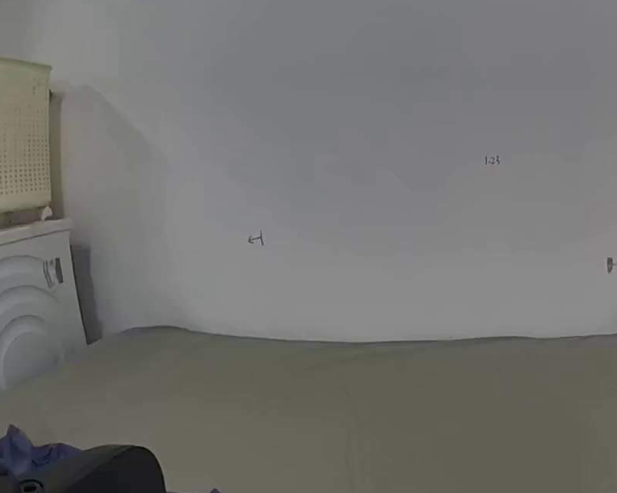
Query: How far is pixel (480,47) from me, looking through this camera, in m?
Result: About 0.985 m from the camera.
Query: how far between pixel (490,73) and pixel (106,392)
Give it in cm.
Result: Around 117.0 cm, point to point.
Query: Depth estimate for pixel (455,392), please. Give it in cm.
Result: Depth: 77.1 cm.
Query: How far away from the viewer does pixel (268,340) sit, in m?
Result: The camera is 1.184 m from pixel (268,340).
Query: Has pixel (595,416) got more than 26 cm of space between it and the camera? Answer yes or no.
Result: Yes
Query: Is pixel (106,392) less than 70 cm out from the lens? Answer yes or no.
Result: No
